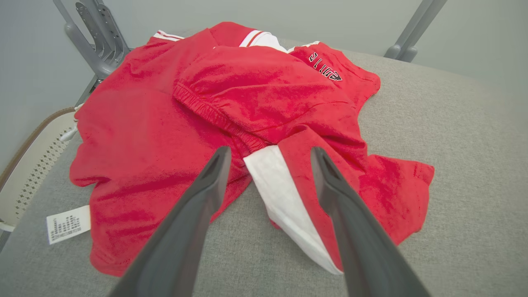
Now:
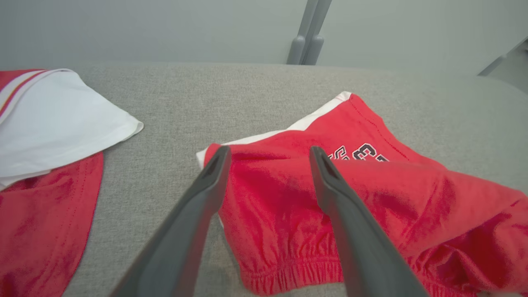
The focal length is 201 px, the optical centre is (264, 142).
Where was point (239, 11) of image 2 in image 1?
[353, 15]
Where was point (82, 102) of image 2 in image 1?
hidden
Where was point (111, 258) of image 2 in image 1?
hidden
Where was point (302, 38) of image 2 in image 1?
[398, 47]
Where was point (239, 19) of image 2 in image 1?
[351, 21]
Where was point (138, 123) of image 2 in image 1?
hidden
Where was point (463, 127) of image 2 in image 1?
out of view
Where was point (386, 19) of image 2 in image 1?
[484, 40]
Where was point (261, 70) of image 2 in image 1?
[383, 57]
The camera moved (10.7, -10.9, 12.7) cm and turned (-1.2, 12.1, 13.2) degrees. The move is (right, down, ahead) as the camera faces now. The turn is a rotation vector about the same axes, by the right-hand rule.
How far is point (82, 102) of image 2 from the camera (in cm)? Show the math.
Same point in image 1: hidden, so can't triangulate
Depth: about 19.1 cm
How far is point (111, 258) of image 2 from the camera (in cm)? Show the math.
Same point in image 1: hidden, so can't triangulate
Depth: about 13.3 cm
